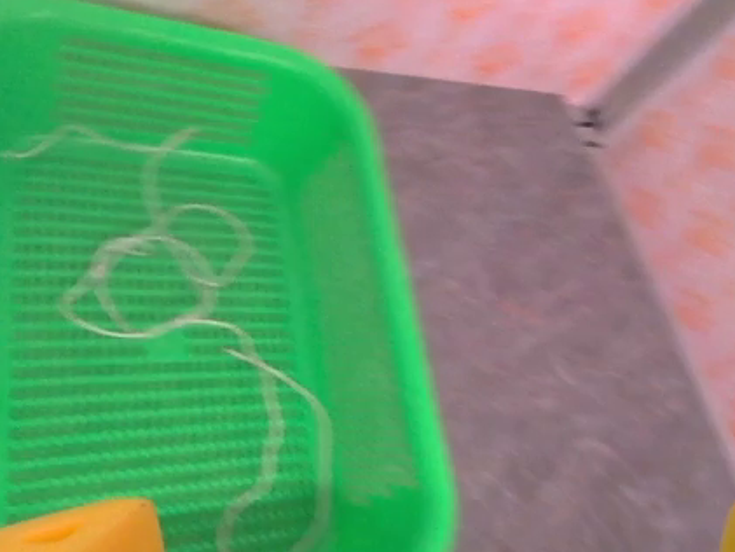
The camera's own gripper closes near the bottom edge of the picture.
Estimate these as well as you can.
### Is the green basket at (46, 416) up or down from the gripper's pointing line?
down

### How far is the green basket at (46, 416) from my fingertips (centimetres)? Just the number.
37.0

